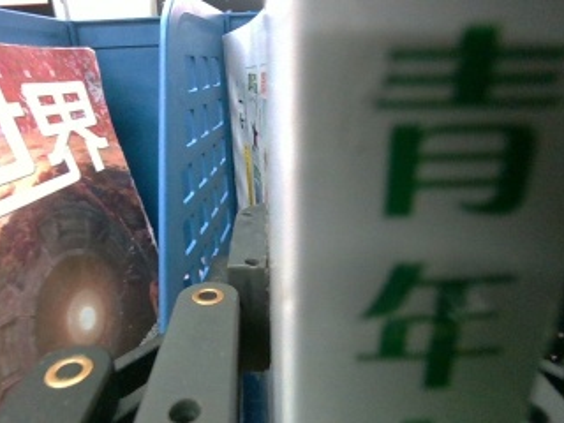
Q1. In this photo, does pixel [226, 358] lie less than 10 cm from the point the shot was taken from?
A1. Yep.

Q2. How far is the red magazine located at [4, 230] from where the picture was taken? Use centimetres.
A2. Somewhere near 11.8 cm.

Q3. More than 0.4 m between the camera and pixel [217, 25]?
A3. Nope.

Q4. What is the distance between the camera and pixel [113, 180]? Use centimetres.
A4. It's roughly 18.0 cm from the lens.

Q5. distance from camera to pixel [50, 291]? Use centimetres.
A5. Close to 13.2 cm.

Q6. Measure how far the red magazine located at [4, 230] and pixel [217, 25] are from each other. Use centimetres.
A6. Around 12.1 cm.

